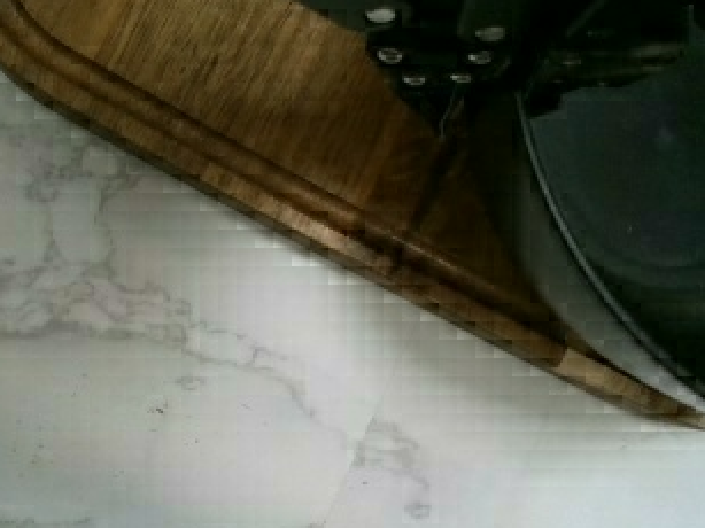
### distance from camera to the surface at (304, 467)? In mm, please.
216

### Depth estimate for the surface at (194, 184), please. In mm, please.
210

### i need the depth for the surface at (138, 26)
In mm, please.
203

